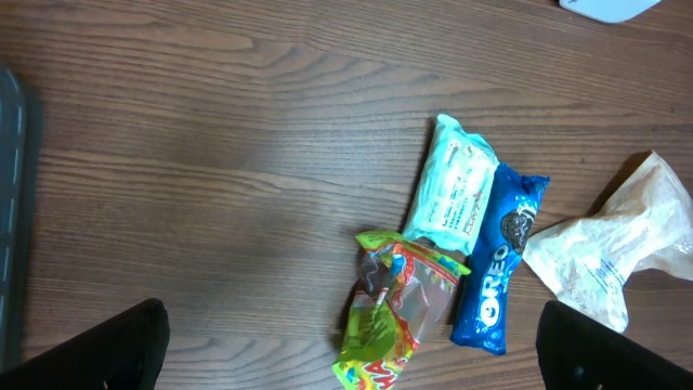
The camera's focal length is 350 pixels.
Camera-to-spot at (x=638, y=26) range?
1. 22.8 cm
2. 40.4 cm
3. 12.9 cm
2
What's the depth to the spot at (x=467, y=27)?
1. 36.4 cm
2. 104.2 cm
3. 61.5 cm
1
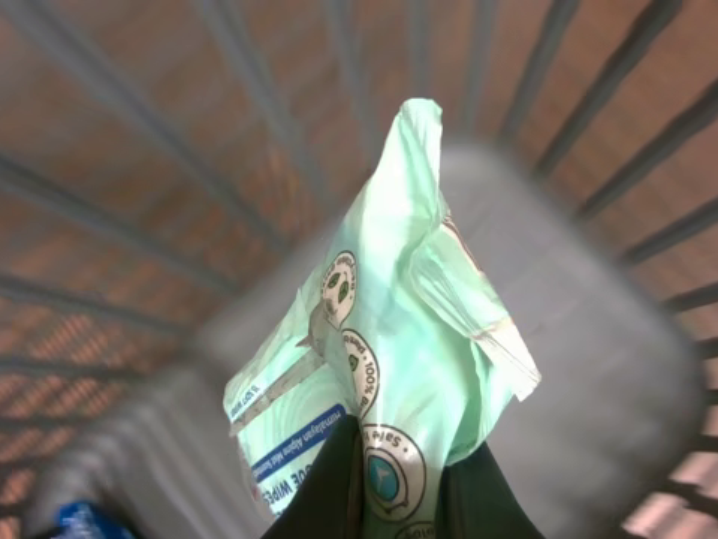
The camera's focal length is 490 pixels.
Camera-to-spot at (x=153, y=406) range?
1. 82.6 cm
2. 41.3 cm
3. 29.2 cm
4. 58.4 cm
3
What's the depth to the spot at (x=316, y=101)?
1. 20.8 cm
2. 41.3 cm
1
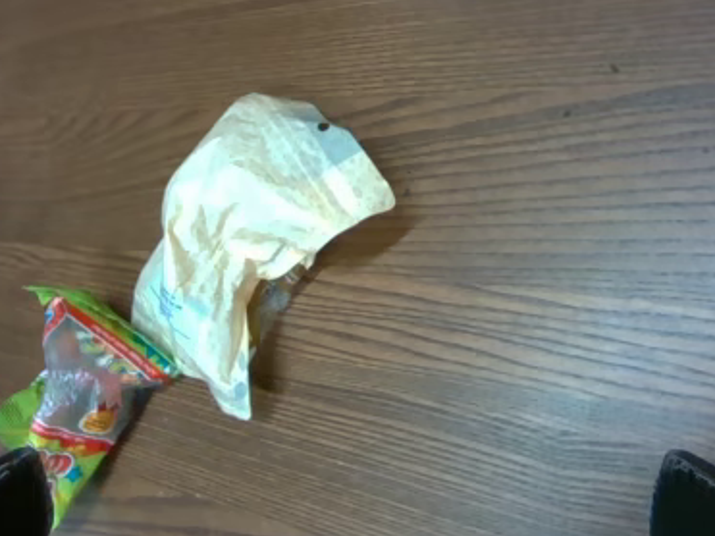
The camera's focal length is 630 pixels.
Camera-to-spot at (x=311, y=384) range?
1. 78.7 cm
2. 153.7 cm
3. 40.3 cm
3
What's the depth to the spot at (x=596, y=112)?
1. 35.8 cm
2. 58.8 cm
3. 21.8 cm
1
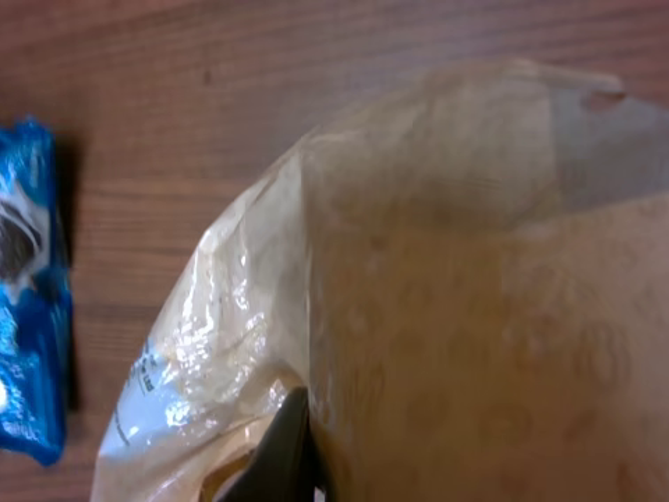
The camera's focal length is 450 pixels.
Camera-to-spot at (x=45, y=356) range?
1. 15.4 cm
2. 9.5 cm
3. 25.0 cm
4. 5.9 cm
3
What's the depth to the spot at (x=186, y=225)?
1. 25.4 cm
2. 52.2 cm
1
